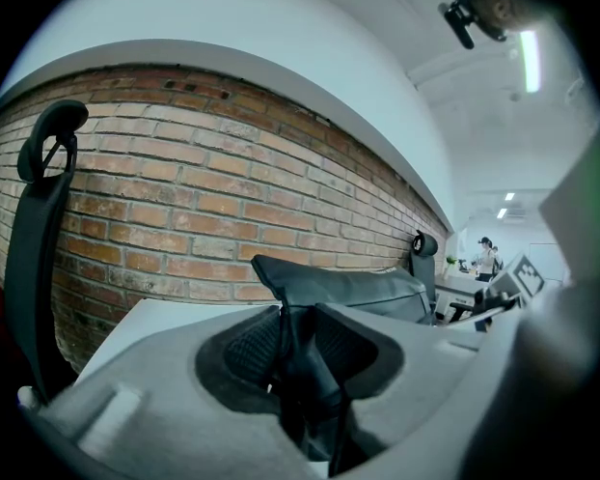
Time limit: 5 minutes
<question>distance between the surface at 321,237 and the brick wall at pixel 182,204? (Unit: centimetres)</question>
<answer>~43.5 cm</answer>
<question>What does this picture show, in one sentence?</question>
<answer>A fisheye view of an office-like room shows a gripper in front of a dark, floppy item, with a brick wall, black chairs with headrests and a person in the background.</answer>
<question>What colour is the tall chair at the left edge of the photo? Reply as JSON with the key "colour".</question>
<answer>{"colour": "black"}</answer>
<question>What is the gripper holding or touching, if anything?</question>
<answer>A dark, floppy, leather-like item</answer>
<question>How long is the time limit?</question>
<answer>The time limit is 5 minutes.</answer>
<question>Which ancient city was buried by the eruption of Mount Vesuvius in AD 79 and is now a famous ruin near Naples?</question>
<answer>The city was Pompeii.</answer>
